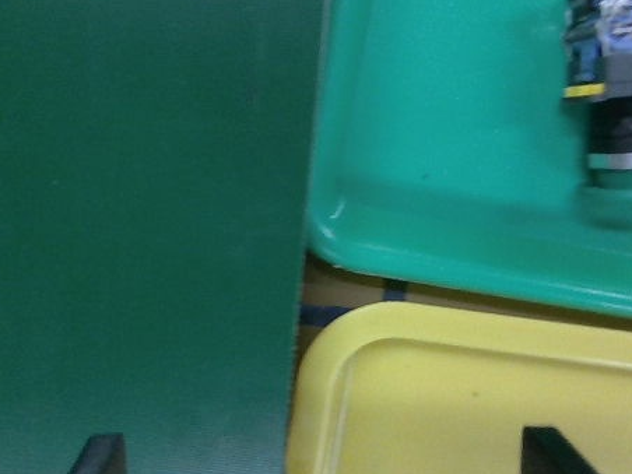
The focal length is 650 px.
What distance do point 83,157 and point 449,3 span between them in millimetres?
151

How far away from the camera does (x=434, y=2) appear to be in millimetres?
249

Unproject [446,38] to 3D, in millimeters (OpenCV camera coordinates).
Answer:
(50, -77, 253)

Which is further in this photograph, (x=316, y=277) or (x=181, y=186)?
(x=316, y=277)

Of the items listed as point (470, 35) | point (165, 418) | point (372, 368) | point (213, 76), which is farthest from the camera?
point (372, 368)

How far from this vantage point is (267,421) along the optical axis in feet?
0.687

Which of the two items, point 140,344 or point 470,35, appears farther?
point 470,35

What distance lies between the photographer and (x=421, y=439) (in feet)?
0.960

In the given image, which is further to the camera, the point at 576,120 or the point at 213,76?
the point at 576,120

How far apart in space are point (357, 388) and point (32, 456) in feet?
0.439

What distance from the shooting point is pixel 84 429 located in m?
0.206

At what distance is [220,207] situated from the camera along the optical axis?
19.2 centimetres

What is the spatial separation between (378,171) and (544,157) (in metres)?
0.067

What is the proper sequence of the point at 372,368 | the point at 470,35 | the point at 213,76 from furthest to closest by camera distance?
the point at 372,368 → the point at 470,35 → the point at 213,76

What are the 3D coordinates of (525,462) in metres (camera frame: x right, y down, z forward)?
(0.046, 0.049, 0.148)

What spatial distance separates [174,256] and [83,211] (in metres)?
0.030

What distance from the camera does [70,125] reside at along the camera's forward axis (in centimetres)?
18.4

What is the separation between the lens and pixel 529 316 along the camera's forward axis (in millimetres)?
266

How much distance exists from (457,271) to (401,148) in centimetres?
5.3

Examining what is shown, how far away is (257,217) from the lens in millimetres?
193

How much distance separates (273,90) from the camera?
18.5 cm

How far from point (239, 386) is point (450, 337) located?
8.8 cm

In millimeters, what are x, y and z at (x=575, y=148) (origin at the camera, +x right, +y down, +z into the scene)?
(104, -36, 267)
